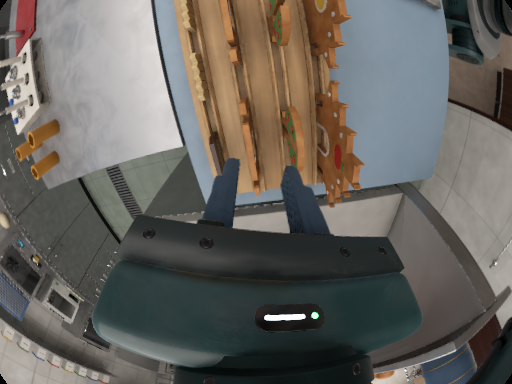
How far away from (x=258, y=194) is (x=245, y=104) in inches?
4.92

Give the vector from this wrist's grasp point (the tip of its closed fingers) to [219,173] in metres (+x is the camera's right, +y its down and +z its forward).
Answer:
(-0.060, -0.013, 0.134)

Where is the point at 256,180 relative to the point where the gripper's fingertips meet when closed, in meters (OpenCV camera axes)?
(-0.003, -0.001, 0.125)

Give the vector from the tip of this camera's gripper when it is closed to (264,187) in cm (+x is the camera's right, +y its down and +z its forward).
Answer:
(1.1, 0.8, 18.3)

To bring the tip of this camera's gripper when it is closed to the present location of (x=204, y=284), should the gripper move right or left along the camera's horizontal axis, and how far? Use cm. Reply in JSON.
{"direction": "left", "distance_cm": 1.8}

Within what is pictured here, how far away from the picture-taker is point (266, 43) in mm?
205

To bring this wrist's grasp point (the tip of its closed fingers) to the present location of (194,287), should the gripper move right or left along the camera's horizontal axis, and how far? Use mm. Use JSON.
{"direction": "left", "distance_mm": 21}

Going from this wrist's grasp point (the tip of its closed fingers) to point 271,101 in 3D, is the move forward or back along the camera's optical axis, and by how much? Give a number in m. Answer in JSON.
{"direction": "forward", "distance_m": 0.110}

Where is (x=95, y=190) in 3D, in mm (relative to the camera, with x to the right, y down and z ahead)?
(-1560, -15, 1377)

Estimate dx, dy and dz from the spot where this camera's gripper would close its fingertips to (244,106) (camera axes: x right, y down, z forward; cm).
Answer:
(-1.7, -8.2, 4.9)

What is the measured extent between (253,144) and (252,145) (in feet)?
0.050

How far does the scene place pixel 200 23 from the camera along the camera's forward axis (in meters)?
0.184

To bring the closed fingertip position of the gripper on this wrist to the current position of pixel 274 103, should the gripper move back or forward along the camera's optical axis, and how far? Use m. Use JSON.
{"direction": "forward", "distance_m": 0.106}

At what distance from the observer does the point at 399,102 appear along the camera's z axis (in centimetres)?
25.3

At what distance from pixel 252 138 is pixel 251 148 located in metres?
0.019

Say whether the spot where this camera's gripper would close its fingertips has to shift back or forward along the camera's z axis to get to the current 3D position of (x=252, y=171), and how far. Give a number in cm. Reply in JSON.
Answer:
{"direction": "forward", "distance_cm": 9.6}

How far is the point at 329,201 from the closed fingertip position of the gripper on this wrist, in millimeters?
166

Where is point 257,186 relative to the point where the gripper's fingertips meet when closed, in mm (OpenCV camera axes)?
(-2, 8, 112)

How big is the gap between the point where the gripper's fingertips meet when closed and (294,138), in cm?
6.4

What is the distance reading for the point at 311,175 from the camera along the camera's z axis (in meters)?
0.334
